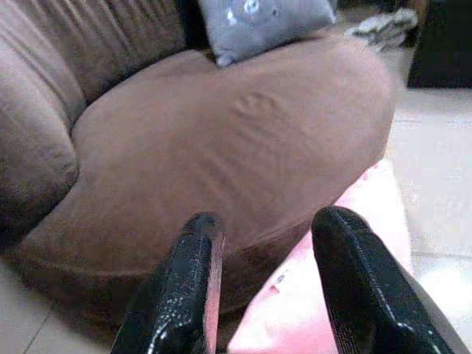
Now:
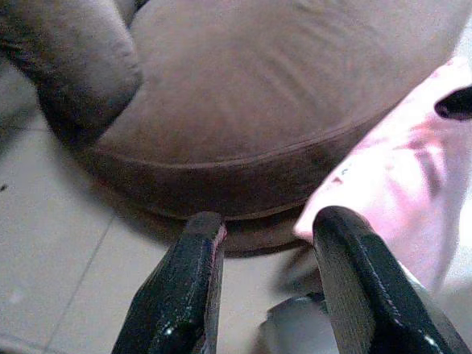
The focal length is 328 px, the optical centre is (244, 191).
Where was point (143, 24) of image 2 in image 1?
[88, 121]
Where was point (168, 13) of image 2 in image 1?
[114, 110]
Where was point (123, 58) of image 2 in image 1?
[53, 159]
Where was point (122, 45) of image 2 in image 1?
[53, 147]
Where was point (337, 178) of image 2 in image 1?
[273, 286]
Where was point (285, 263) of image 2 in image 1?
out of view
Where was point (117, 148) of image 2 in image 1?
[40, 252]
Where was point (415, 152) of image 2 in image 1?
hidden
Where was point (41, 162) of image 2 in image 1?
out of view
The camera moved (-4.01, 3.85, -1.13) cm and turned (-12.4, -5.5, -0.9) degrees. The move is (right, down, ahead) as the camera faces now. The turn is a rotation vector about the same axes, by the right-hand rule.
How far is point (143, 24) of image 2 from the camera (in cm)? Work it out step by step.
Same point in image 1: (88, 121)
Lens distortion: small
Without the rotation = (88, 121) rotated by (12.4, 5.5, 0.9) degrees = (117, 44)
Shift in x = 117 - 143 = -26 px
Pixels from centre = 117 - 244 = -127 px
Depth = (focal length * move right - pixels from centre * move ahead) / shift = (328 * (-4.01) - (-127) * (-1.13)) / (-26) = (-1315.28 - 143.51) / (-26) = -1458.79 / (-26) = 56.1 cm
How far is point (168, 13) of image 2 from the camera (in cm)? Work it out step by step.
Same point in image 1: (114, 110)
Lens distortion: small
Without the rotation = (114, 110) rotated by (12.4, 5.5, 0.9) degrees = (142, 31)
Shift in x = 142 - 168 = -26 px
Pixels from centre = 142 - 244 = -102 px
Depth = (focal length * move right - pixels from centre * move ahead) / shift = (328 * (-4.01) - (-102) * (-1.13)) / (-26) = (-1315.28 - 115.26) / (-26) = -1430.54 / (-26) = 55.0 cm
